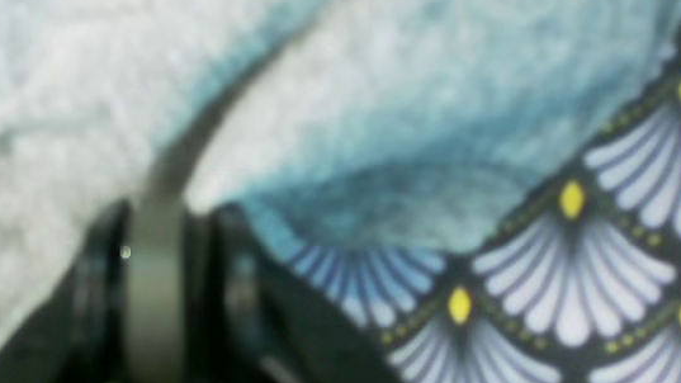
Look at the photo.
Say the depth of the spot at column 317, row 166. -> 11.1 centimetres.
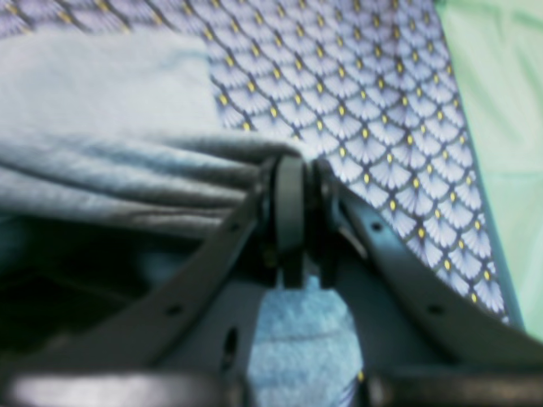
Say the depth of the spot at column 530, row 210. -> 25.9 centimetres.
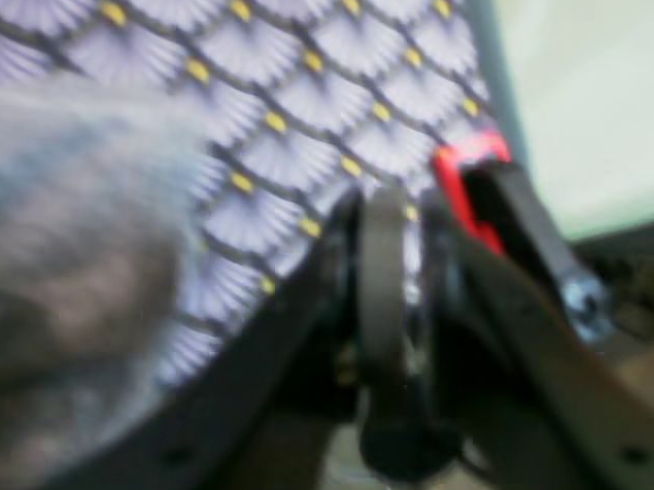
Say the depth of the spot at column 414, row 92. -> 21.4 centimetres.
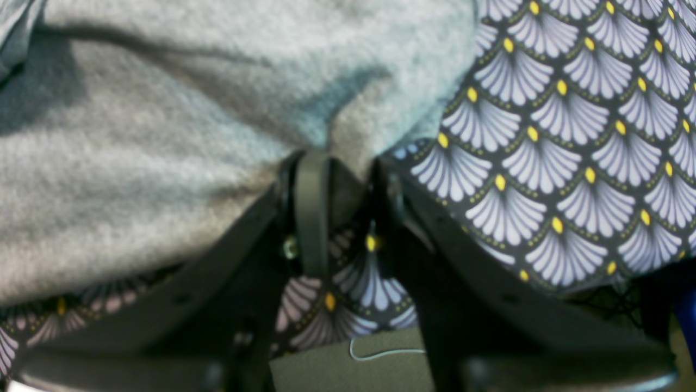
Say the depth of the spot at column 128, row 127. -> 11.0 centimetres.
